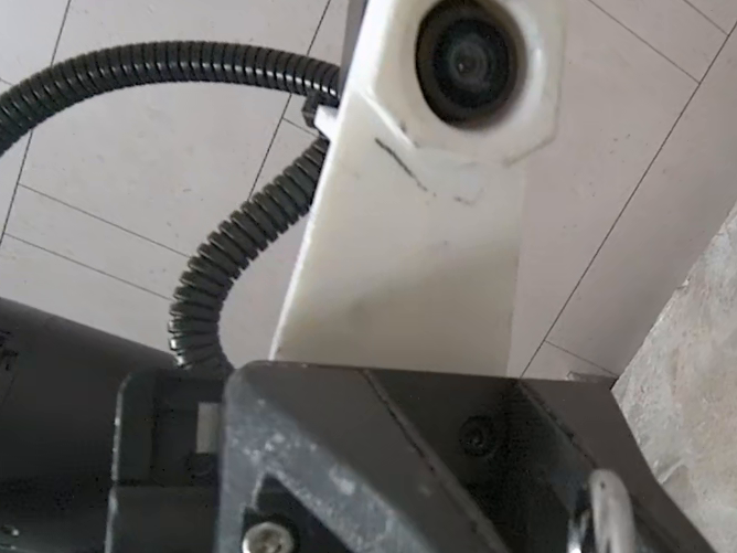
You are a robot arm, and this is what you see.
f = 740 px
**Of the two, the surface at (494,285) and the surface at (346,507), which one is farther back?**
the surface at (494,285)

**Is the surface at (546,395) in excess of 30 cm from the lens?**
nope

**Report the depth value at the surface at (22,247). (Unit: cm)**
62.7 cm

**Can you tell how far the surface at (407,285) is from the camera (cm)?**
14.4 cm

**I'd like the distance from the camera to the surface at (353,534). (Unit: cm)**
9.4 cm

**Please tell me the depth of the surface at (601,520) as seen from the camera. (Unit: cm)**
8.1 cm

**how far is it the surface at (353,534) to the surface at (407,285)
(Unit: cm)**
5.8 cm

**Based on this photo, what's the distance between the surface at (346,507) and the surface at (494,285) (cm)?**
6.3 cm

